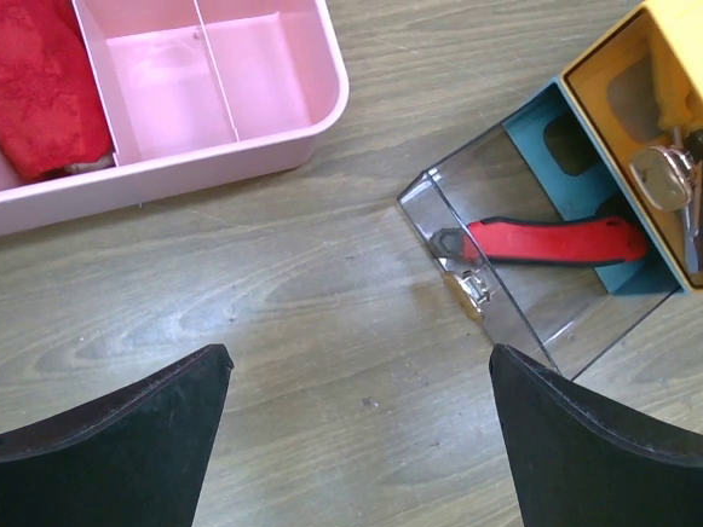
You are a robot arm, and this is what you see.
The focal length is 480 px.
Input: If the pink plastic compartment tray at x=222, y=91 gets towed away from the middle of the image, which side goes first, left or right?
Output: left
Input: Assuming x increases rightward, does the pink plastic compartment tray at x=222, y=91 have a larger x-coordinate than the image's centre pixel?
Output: no
